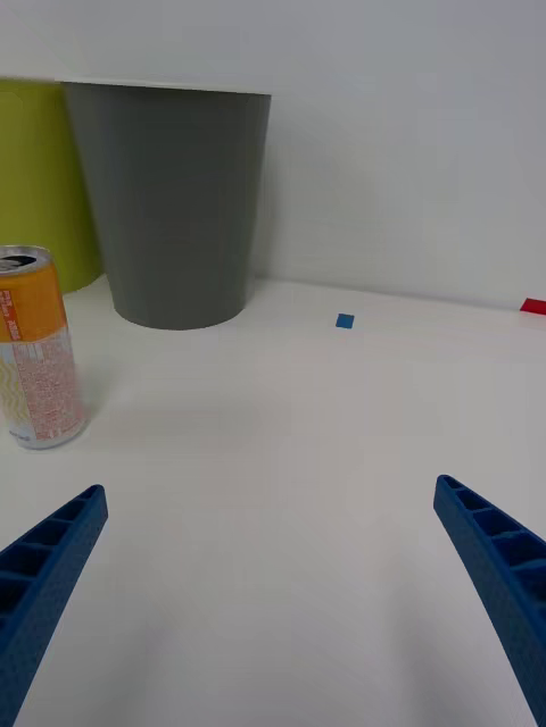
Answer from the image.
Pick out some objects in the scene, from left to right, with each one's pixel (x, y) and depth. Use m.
- orange and white can: [41, 402]; 0.293 m
- yellow-green bucket: [43, 202]; 0.483 m
- gray bucket: [172, 176]; 0.390 m

